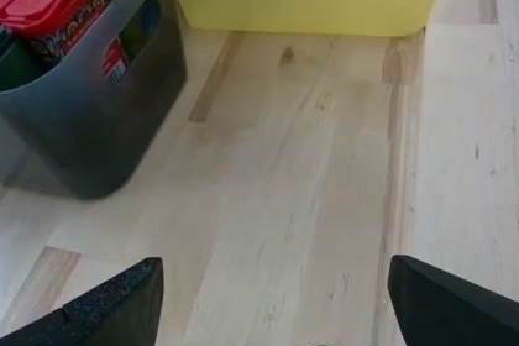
Question for the scene: gripper goes 6.7 cm ahead in its facing direction — is the red-lidded container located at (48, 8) still beyond it? Reply YES or NO.
YES.

Work out how far left or right the red-lidded container is from the claw.
Left by 9.3 cm.

What distance lies between the bin located at (73, 122) and the tips of the gripper?
12.3 cm.

Please report the up or down distance, in the wrist camera image, between the gripper's pointing line and the red-lidded container.
Up by 7.6 cm.

